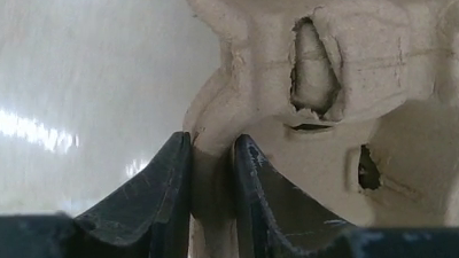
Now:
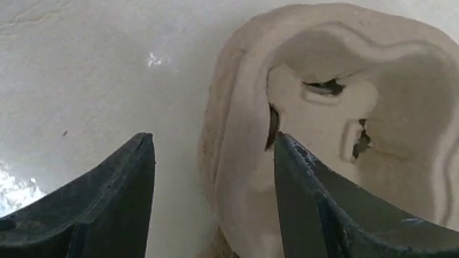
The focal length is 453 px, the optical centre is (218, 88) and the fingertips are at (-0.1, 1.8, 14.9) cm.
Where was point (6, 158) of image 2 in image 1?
[36, 181]
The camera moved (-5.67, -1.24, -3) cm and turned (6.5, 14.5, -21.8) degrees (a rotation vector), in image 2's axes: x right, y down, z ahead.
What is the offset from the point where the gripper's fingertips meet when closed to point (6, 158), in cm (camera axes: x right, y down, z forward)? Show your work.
Match in image 1: (36, 181)
Lens distortion: small
With the camera's turn undone = (36, 181) rotated by (-6.5, -14.5, 21.8) degrees = (-158, 141)
Shift in x = -158 - 6 = -164 px
Pixels from centre = -158 - 218 = -376 px
Depth = (focal length · move right - pixels from centre · move ahead) / shift = (453 · (-5.67) - (-376) · (-3)) / (-164) = (-2568.51 - 1128) / (-164) = -3696.51 / (-164) = 22.5 cm
Right of the camera = (x - centre x) · depth / focal length = (6 - 218) · 22.5 / 453 = -10.5 cm
Down from the camera = (y - centre y) · depth / focal length = (158 - 88) · 22.5 / 453 = 3.5 cm
From the fingertips = (right, down, depth) - fingertips = (-10.5, 3.5, 22.5) - (-0.1, 1.8, 14.9) = (-10.4, 1.7, 7.6) cm
Between the fingers? no
